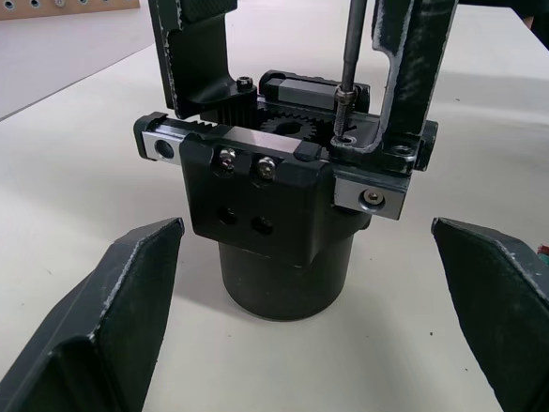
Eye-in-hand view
deeper of point x=538, y=389 and point x=220, y=46: point x=220, y=46
Euclidean point x=319, y=284–point x=386, y=335: 1.1 inches
point x=404, y=64 depth estimate: 2.8 inches
point x=221, y=325 depth beyond point x=435, y=49: 2.2 inches
depth to point x=319, y=284: 4.5 inches
sensor-to-point x=386, y=335 distance: 4.6 inches
